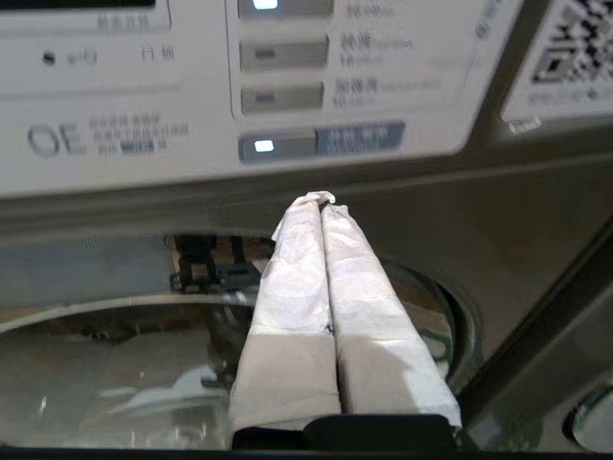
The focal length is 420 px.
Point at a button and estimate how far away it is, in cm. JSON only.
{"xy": [265, 56], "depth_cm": 11.9}
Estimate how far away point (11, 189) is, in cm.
14.0
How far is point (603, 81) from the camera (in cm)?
16.9
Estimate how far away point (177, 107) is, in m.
0.13
